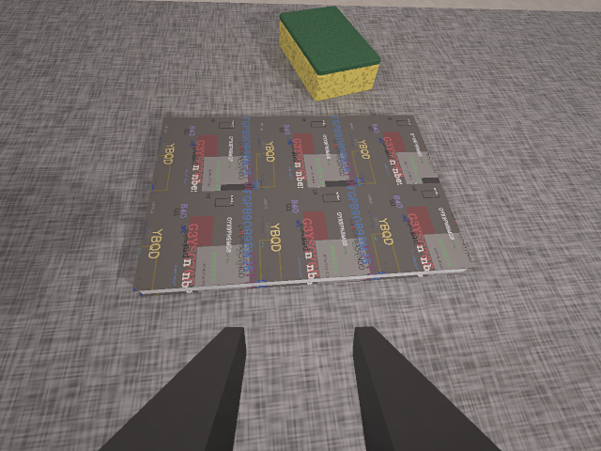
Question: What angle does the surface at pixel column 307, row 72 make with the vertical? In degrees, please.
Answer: 1

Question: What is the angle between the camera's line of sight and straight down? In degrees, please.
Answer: 30

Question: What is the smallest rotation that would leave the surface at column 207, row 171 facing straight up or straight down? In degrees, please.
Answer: 0

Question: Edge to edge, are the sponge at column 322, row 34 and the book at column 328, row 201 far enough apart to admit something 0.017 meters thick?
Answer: yes

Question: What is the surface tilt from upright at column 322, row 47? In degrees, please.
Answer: 90

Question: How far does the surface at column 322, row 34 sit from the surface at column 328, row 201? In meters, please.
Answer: 0.206

